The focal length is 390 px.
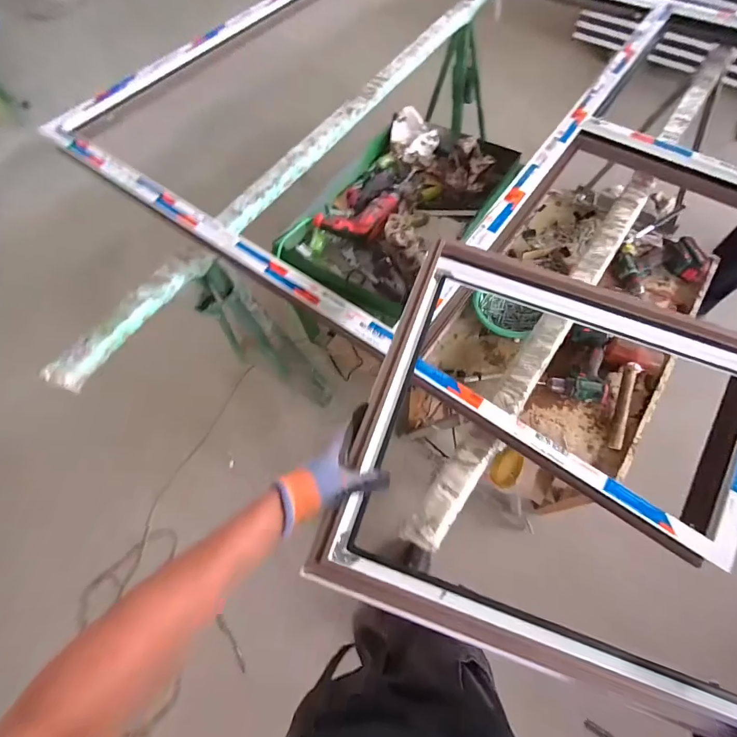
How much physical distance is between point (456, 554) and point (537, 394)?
80.2 cm

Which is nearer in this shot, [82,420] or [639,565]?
[639,565]

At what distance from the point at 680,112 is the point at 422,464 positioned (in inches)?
56.20

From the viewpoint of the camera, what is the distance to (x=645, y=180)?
3.083 feet

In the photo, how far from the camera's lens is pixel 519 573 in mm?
1383

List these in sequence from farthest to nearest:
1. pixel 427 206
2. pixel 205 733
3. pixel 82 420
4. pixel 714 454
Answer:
pixel 82 420
pixel 205 733
pixel 427 206
pixel 714 454

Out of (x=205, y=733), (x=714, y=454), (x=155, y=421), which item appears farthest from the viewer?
(x=155, y=421)

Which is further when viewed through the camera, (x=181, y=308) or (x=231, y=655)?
(x=181, y=308)

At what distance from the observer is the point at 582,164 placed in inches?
75.53

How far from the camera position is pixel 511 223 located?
2.868 ft

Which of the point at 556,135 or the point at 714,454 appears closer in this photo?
the point at 714,454

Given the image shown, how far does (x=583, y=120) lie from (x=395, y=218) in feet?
1.885

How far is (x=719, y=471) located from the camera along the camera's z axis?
62.8cm

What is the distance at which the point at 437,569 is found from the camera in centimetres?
147.0

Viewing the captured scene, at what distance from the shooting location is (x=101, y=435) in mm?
1775

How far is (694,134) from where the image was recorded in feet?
4.701

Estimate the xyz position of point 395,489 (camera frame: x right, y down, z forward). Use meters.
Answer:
(0.113, 0.460, 1.527)

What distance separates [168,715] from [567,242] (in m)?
1.900

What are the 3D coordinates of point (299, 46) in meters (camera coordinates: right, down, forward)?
(-0.385, -1.831, 2.096)

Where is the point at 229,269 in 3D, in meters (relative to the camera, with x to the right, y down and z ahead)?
(-0.367, -0.268, 1.041)

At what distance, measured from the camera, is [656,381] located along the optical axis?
36.80 inches

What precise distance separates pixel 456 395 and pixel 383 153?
100.5cm

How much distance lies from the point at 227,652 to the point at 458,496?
1.116 m
